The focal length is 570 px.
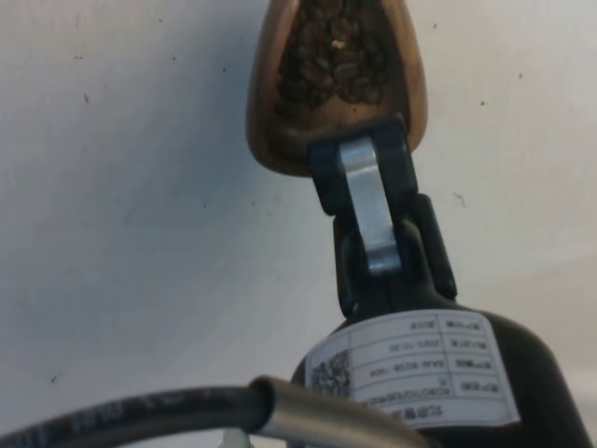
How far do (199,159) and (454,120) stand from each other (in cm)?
16.6

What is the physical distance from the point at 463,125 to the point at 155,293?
249mm

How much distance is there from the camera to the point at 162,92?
331 millimetres

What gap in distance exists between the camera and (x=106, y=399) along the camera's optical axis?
1.610ft

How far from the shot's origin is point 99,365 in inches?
18.30

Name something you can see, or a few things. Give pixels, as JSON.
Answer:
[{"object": "cup", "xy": [336, 75]}]

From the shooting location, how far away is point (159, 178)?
0.37m

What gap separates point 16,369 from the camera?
455 millimetres

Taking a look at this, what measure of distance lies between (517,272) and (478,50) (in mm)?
198

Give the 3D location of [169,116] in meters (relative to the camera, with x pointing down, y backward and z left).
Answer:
(-0.071, -0.340, 0.078)

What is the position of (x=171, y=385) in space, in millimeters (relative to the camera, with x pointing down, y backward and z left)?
(131, -492, 112)

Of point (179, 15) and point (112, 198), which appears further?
point (112, 198)

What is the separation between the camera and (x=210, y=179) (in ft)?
1.22

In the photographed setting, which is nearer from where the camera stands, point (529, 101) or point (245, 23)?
point (245, 23)

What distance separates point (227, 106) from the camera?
0.34 m

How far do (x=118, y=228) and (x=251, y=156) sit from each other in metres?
0.10

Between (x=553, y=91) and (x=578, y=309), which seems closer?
(x=553, y=91)

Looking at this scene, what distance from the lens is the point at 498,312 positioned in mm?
490
